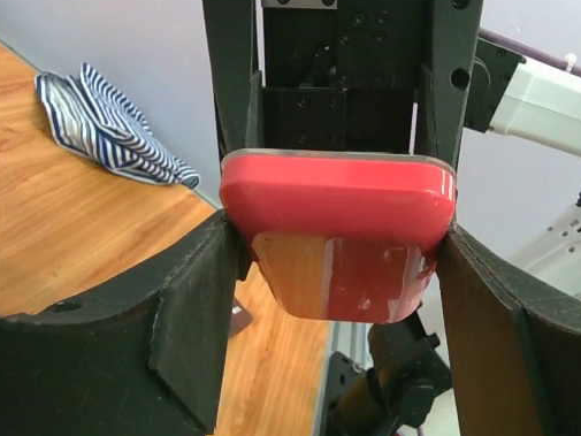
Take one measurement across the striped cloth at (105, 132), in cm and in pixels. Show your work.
Actual span ≈ 22.3 cm
Edges: (42, 73), (160, 183)
Span in pixels = √((160 − 42)² + (183 − 73)²) = 161 px
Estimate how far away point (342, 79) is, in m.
0.204
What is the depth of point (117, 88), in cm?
70.8
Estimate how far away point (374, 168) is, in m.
0.117
